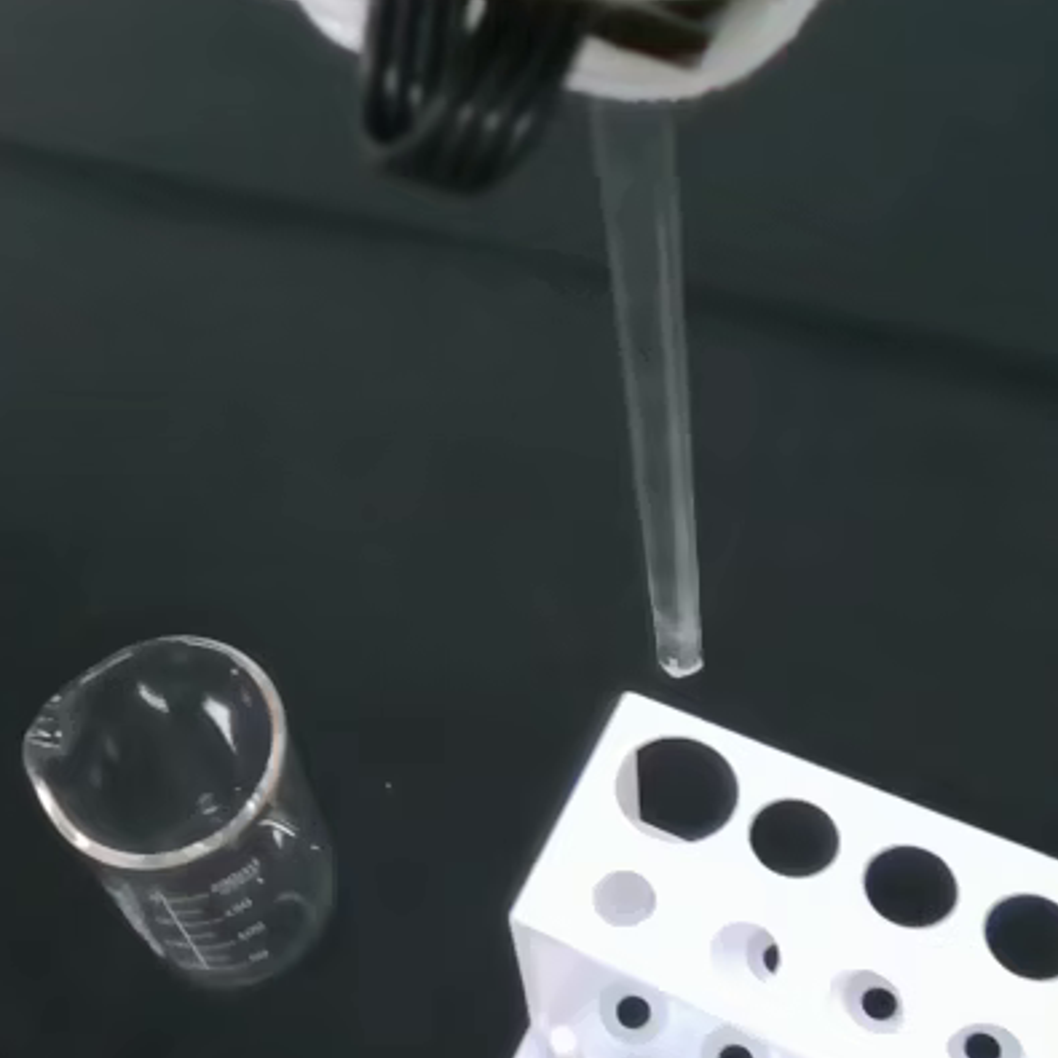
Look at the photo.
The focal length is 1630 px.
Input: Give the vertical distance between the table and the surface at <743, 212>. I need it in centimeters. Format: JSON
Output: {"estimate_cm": 0.0}
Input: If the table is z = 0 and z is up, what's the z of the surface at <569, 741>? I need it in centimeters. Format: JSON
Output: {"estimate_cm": 0.0}
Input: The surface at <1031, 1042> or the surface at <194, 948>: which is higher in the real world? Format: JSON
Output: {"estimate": "surface at <1031, 1042>"}
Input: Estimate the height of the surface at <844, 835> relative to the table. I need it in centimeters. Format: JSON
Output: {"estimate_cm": 8.8}
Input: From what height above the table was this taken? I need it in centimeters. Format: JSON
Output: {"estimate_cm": 48.0}
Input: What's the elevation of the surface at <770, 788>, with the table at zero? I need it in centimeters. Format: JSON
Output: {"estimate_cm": 9.0}
